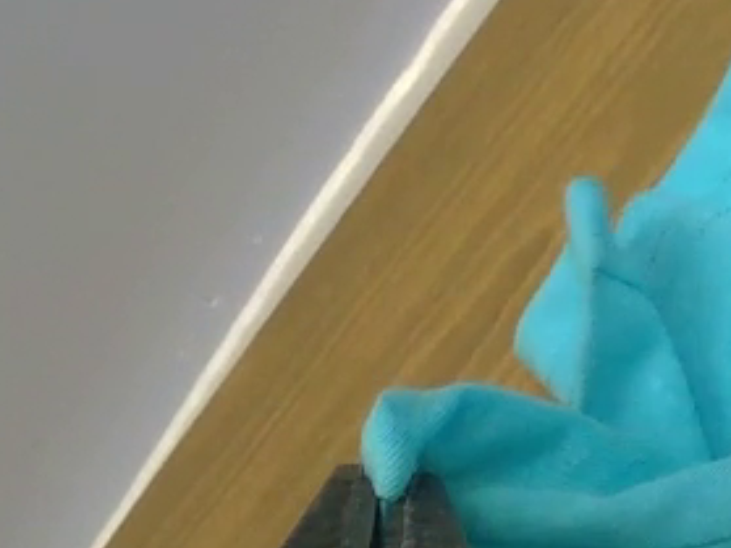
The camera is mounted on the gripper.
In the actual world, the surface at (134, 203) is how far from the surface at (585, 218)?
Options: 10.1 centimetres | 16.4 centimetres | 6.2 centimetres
16.4 centimetres
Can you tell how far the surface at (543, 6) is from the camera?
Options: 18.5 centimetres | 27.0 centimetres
27.0 centimetres
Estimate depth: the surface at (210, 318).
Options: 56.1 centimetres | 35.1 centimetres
35.1 centimetres
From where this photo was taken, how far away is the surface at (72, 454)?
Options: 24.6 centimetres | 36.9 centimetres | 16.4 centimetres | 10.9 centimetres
36.9 centimetres
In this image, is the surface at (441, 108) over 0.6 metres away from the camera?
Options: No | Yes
No
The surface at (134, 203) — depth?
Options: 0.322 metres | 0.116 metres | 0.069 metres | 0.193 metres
0.322 metres
